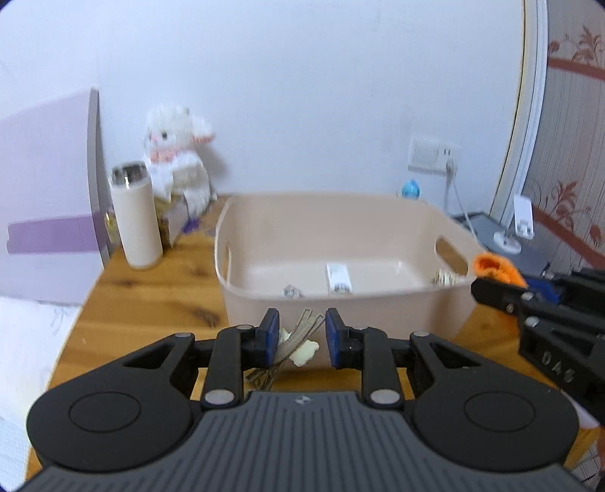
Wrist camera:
<question>What is the distance between the camera and the spot at pixel (247, 276)?</question>
<answer>0.392 m</answer>
<question>Estimate the real-world distance between the spot at pixel (176, 235) and the spot at pixel (247, 276).</question>
<answer>0.176 m</answer>
<question>Give the depth of the spot at pixel (176, 104) relative to the camera.</question>
<answer>0.525 m</answer>
<question>Camera-to-spot at pixel (176, 235) range?</question>
<answer>0.468 m</answer>
<question>quick check: the spot at pixel (249, 126) or the spot at pixel (482, 204) closer to cam?</question>
<answer>the spot at pixel (249, 126)</answer>
